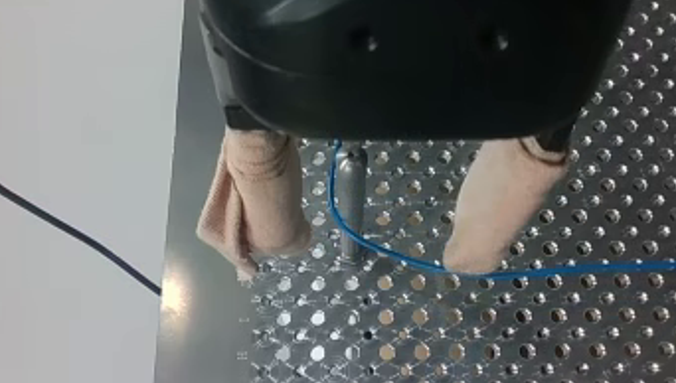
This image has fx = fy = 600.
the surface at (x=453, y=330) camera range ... 13.7 inches
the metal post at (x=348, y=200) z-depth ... 9.8 inches
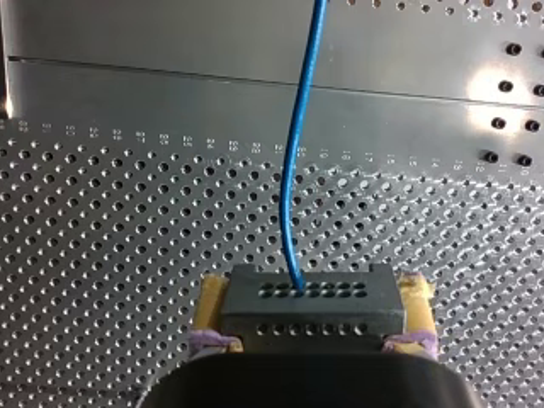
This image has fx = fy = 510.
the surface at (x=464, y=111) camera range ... 17.0 inches
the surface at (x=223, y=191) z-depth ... 18.2 inches
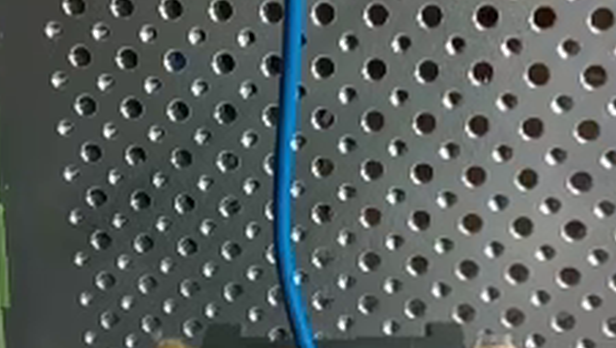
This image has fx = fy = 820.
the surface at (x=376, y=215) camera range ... 13.2 inches
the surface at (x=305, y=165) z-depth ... 13.1 inches
